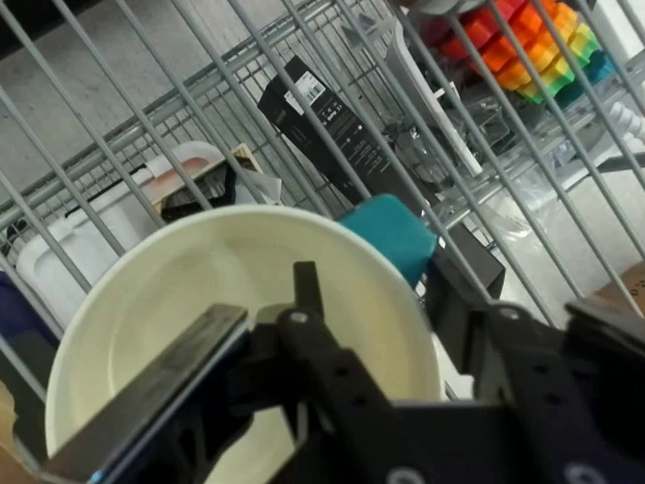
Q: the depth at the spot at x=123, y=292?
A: 15.0cm
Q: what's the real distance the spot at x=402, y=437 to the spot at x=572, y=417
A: 3.1cm
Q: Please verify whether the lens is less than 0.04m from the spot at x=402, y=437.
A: no
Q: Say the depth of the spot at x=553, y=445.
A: 7.8cm
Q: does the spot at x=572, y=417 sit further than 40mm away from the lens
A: yes
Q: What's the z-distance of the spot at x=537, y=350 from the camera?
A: 10.8cm
